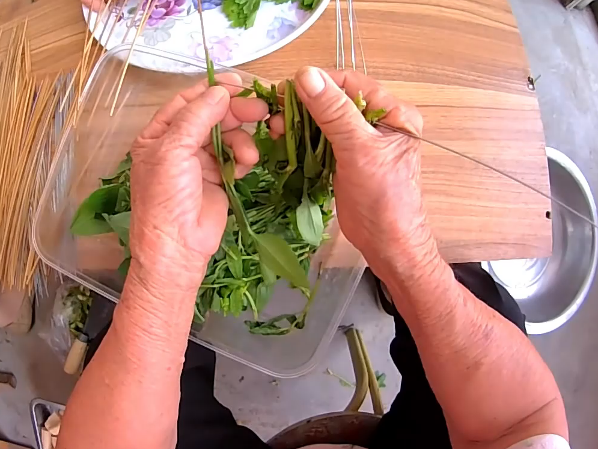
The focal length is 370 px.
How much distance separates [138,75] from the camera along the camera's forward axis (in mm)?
398

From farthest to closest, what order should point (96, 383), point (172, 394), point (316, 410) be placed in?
point (316, 410)
point (172, 394)
point (96, 383)

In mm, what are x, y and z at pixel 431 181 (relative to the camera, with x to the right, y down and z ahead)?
(166, -52, 434)

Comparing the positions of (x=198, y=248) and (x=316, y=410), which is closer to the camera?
(x=198, y=248)

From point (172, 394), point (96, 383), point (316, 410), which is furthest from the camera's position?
point (316, 410)

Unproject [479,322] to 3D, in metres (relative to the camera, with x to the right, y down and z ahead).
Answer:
(0.124, 0.062, 0.222)

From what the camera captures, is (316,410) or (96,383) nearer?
(96,383)

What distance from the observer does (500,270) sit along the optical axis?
0.747 meters

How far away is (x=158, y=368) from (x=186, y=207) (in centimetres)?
11.1

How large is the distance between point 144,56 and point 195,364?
357 millimetres

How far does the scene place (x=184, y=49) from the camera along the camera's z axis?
1.366 feet

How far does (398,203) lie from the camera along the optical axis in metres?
0.197

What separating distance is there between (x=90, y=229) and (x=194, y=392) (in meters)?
0.212

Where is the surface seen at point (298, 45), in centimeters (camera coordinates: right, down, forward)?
(0.8, -22.3, 42.8)

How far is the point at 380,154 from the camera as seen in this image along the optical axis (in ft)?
0.628

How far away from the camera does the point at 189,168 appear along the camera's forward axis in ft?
0.685

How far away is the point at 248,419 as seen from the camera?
72.4cm

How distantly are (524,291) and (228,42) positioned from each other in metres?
0.776

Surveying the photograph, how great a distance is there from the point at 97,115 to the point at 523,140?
1.852 ft

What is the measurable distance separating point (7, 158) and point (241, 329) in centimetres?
40.4

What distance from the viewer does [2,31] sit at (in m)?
0.402

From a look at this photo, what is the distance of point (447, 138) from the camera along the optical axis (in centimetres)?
43.9
